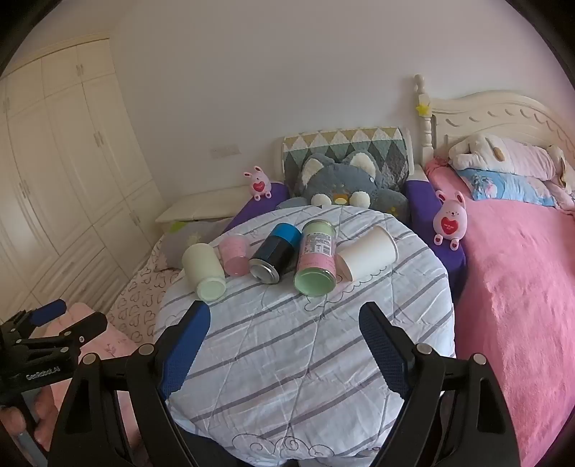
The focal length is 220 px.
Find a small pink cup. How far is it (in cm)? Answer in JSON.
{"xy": [233, 254], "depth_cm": 42.2}
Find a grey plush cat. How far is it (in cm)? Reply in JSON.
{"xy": [341, 182], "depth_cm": 95.9}
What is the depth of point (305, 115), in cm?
113.0
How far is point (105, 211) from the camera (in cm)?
141.4
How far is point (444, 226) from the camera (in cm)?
52.7
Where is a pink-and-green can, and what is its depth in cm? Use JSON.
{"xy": [316, 258], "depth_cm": 34.0}
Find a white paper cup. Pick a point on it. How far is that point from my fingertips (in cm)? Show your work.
Where the fingertips would meet: at (285, 307), depth ≈ 12.9 cm
White paper cup: at (367, 258), depth ≈ 33.4 cm
Ahead = object depth − fingertip depth = 33.4 − 12.9 = 20.5 cm
Right of the fingertips ≈ 13.2 cm
Down from the fingertips ≈ -1.8 cm
Total distance = √(ahead² + right² + down²) = √(20.5² + 13.2² + (-1.8)²) = 24.4 cm
